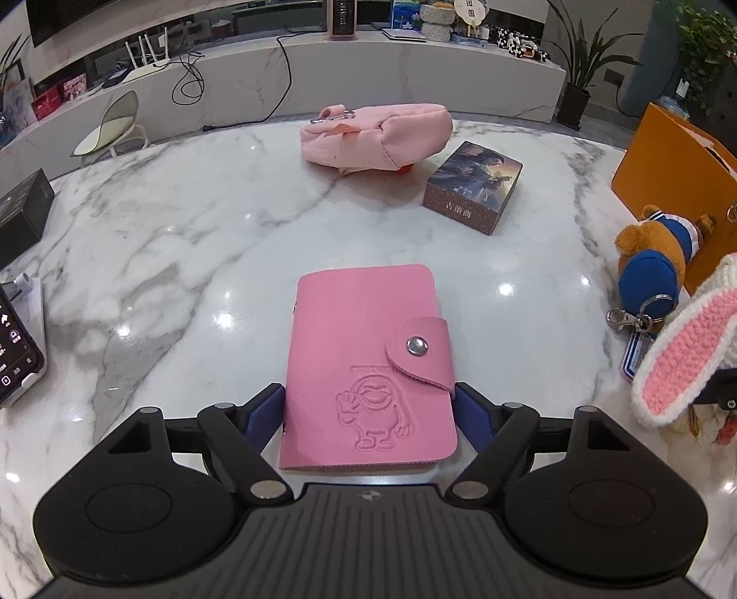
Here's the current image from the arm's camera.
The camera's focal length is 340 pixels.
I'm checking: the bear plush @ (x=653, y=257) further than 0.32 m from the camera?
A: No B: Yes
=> A
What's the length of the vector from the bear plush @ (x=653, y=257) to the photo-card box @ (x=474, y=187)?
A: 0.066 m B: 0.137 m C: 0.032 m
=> B
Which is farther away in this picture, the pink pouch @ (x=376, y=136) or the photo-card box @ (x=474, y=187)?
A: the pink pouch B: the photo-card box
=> B
